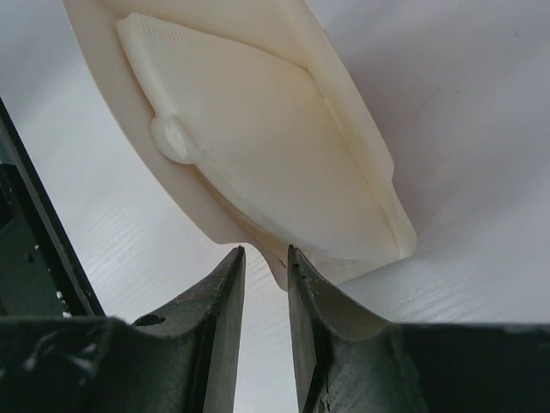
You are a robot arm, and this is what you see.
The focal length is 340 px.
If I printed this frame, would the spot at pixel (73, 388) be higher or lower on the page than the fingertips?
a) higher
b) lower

b)

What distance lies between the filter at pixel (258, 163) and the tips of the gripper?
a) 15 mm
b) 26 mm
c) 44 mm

c)

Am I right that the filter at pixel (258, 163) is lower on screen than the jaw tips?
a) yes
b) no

b)

